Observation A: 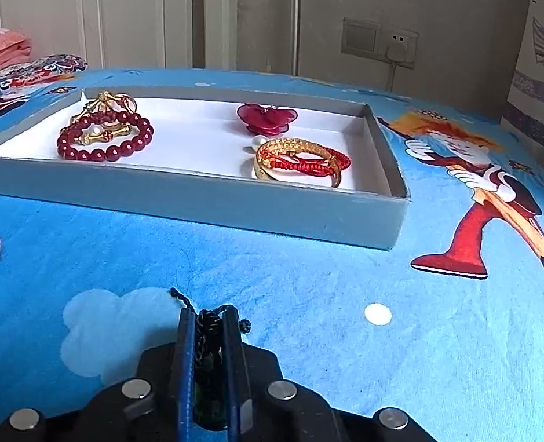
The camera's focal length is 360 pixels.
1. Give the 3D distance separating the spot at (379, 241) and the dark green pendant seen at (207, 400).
11.9 cm.
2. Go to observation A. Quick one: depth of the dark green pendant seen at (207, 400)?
10.2 cm.
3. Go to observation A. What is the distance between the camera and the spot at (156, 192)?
18.0 cm.
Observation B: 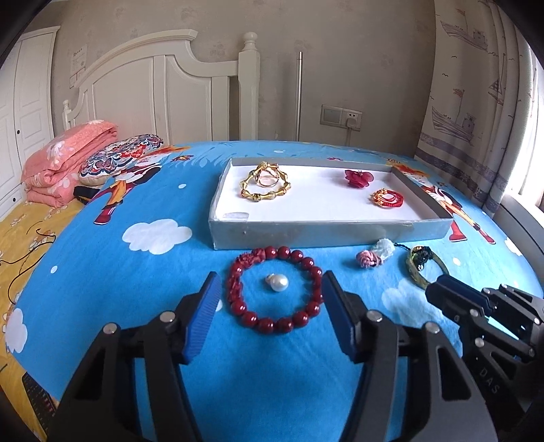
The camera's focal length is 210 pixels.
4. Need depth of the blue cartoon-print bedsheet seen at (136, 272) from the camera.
15.8 cm.
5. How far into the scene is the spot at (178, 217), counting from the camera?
22.8 cm.
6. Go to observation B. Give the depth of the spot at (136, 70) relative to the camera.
66.2 cm.
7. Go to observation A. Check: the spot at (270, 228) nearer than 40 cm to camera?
Yes.
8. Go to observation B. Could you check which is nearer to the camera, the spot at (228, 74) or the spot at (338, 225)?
The spot at (338, 225).
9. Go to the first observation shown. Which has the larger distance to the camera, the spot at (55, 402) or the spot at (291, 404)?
The spot at (55, 402).
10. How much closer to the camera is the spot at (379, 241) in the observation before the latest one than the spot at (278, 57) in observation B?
46.2 cm.
